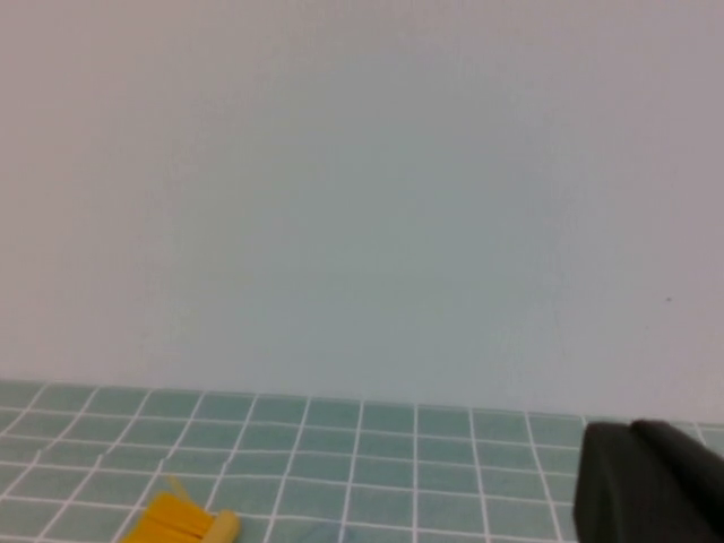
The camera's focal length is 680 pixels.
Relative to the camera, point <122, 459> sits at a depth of 53 cm.
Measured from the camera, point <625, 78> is 50 cm away.
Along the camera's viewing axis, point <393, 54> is 51 cm out.
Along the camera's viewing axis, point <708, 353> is 58 cm out.
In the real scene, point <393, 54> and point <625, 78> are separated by 17 cm, point to point.
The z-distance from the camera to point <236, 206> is 57 cm.
